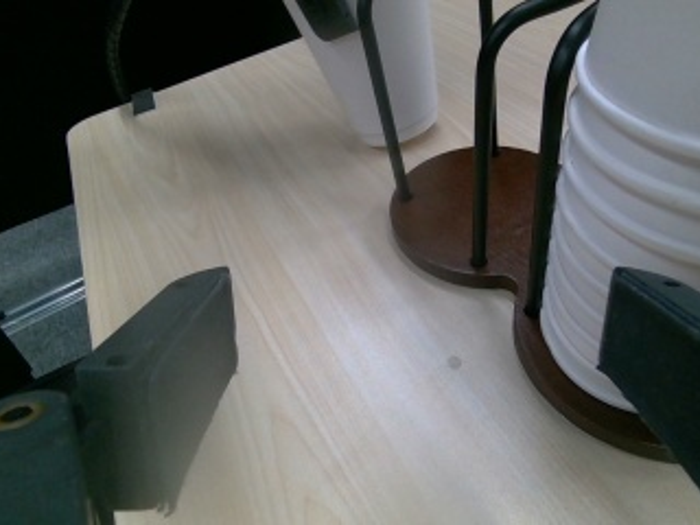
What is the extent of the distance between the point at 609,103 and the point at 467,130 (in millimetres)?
225

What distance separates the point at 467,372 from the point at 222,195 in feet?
0.688

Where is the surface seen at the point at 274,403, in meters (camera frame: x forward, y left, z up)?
(0.212, 0.033, -0.062)

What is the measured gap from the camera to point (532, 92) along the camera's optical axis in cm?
34.2

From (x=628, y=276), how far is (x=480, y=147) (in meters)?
0.103

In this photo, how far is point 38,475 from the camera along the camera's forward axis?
0.053 m

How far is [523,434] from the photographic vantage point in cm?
18.0

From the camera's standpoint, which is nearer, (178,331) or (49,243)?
(178,331)

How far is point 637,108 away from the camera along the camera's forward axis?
103 millimetres

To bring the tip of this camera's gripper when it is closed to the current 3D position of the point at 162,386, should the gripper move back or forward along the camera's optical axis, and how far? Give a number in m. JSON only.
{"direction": "back", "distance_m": 0.042}

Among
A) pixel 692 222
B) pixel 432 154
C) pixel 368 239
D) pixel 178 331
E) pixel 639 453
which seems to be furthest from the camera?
pixel 432 154

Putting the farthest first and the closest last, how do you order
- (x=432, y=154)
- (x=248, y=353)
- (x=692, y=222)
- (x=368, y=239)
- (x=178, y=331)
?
(x=432, y=154)
(x=368, y=239)
(x=248, y=353)
(x=692, y=222)
(x=178, y=331)

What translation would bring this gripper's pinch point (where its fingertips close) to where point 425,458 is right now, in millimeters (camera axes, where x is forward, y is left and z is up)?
(71, -14, -69)

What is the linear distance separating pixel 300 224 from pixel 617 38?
211 mm

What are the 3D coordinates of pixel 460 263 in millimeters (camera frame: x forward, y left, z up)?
(231, -54, -1)

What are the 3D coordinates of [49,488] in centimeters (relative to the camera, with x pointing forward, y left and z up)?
(5.1, 3.1, -2.4)

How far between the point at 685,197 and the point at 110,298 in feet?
0.924

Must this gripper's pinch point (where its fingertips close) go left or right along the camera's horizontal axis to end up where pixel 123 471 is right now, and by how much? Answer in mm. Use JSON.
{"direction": "left", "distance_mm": 46}

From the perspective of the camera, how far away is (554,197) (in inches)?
6.34

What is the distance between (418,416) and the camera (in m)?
0.194

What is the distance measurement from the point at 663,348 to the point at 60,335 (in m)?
1.305

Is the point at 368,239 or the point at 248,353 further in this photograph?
the point at 368,239

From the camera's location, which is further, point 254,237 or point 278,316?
point 254,237

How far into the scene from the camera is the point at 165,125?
1.386 feet

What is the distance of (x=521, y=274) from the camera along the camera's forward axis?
0.220m

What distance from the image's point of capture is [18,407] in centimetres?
6.4

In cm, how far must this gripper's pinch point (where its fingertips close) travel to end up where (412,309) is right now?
12.2
